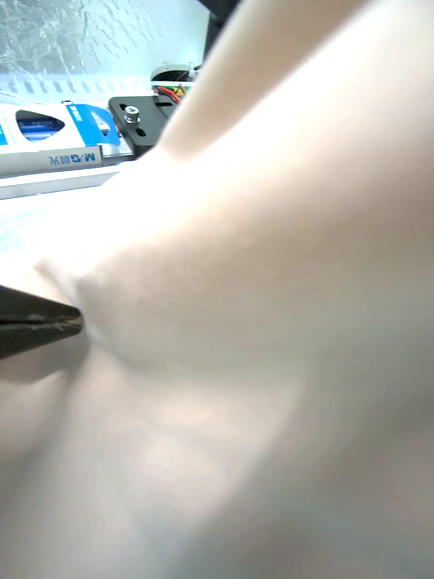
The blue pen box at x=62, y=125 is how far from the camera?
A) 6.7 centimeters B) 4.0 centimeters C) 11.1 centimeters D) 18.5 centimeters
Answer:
D)
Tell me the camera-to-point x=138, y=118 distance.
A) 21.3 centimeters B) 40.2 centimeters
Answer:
A)
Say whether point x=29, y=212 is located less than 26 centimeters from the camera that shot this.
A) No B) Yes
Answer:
B)
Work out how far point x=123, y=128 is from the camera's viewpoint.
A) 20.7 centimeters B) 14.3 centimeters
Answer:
A)
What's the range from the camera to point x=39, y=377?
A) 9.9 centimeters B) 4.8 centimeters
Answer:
A)
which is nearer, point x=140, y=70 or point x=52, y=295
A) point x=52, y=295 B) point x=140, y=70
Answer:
A)
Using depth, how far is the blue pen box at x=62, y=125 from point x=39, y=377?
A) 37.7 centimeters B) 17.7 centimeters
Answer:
B)
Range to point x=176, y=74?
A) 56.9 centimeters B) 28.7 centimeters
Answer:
B)
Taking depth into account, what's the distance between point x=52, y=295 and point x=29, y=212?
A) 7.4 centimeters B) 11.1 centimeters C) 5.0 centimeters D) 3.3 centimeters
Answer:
A)
